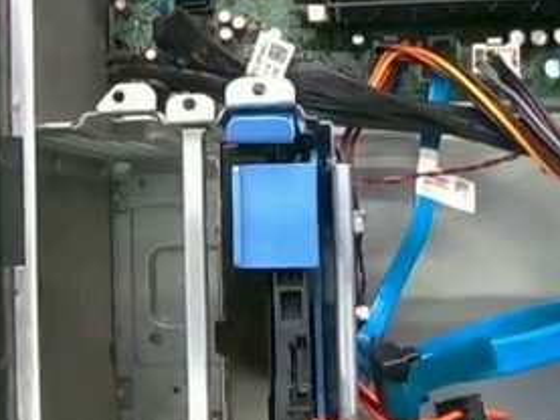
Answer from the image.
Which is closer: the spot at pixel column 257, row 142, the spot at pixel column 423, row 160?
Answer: Of the spot at pixel column 257, row 142 and the spot at pixel column 423, row 160, the camera is closer to the spot at pixel column 257, row 142.
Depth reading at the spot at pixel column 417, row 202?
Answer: The spot at pixel column 417, row 202 lies at roughly 28.7 cm from the camera.
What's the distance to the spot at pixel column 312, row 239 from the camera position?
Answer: The spot at pixel column 312, row 239 sits 20.1 cm from the camera.
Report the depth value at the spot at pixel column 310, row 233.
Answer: The camera sees the spot at pixel column 310, row 233 at a depth of 20.1 cm.
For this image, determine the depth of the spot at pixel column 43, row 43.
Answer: The spot at pixel column 43, row 43 sits 24.7 cm from the camera.
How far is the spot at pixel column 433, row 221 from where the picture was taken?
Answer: The spot at pixel column 433, row 221 lies at roughly 35.6 cm from the camera.
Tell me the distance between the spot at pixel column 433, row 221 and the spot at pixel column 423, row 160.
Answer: Straight-line distance, the spot at pixel column 433, row 221 to the spot at pixel column 423, row 160: 6.8 cm.
